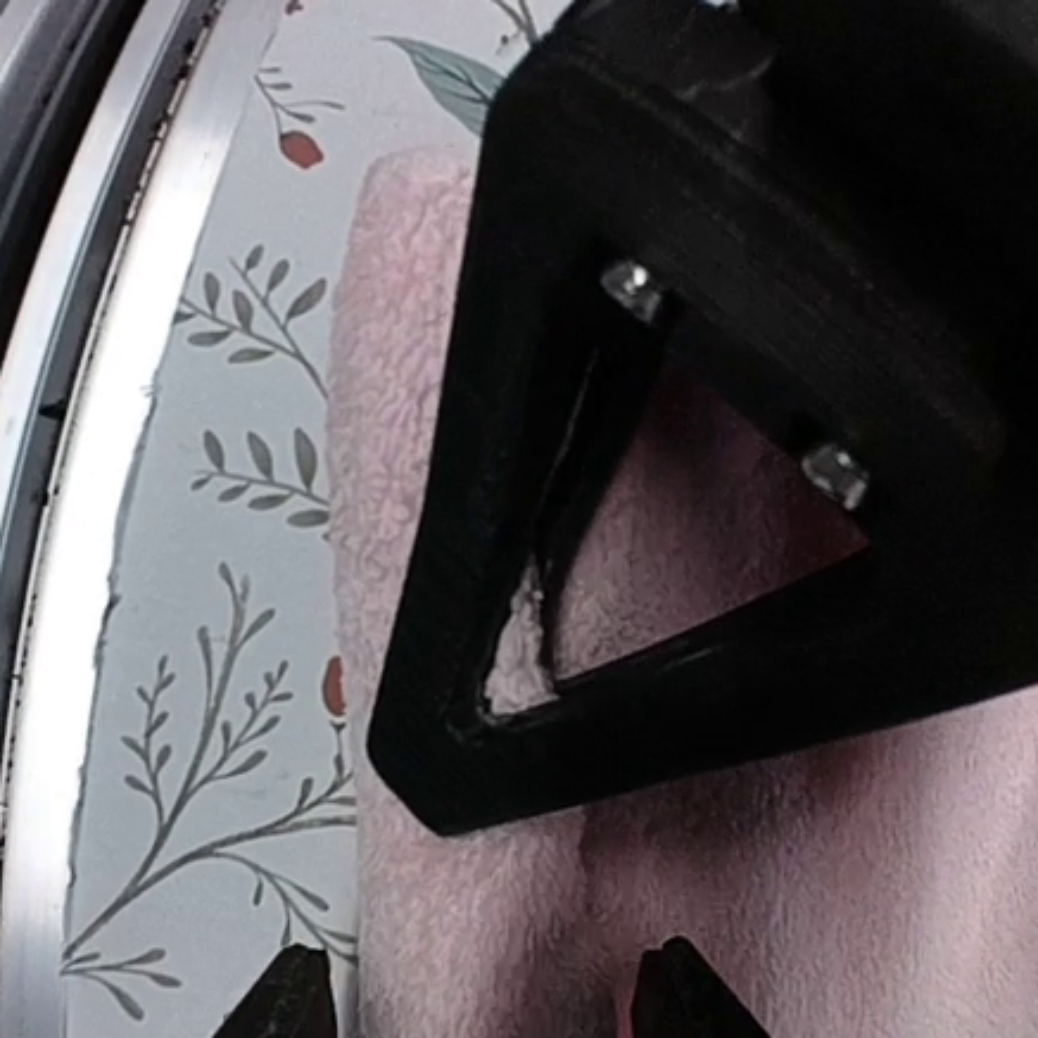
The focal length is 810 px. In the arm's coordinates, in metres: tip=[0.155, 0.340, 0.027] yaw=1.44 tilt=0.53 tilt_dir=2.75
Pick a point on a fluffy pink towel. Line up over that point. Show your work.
Fluffy pink towel: at (937, 901)
Going straight down, the gripper lands at: (473, 948)
Error right in the picture ≈ 0.083 m
Error up in the picture ≈ -0.007 m, ignoring height (the point only appears above the landing spot because of the viewpoint)
Picture right, in the arm's axes = (cos(yaw), sin(yaw)) = (cos(1.44), sin(1.44)) = (0.130, 0.991)
Picture up, in the arm's axes = (-sin(yaw), cos(yaw)) = (-0.991, 0.130)
Move = error right · picture right + error up · picture up = 0.083 · (0.130, 0.991) + (-0.007) · (-0.991, 0.130) = (0.018, 0.081) m
New position = tip + move = (0.155, 0.340) + (0.018, 0.081) = (0.173, 0.421) m
Distance to move = √(0.018² + 0.081²) = 0.083 m
Lined up to begin with (within 0.02 m)? 0.083 ≥ 0.02, so no
